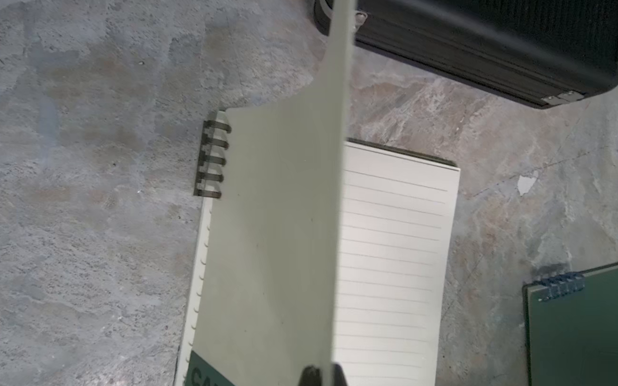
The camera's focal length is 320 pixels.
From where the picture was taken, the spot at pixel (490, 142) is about 0.254 metres away.
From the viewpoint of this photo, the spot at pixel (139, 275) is 0.195 metres away.
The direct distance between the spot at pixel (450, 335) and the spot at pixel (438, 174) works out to 0.120 metres.
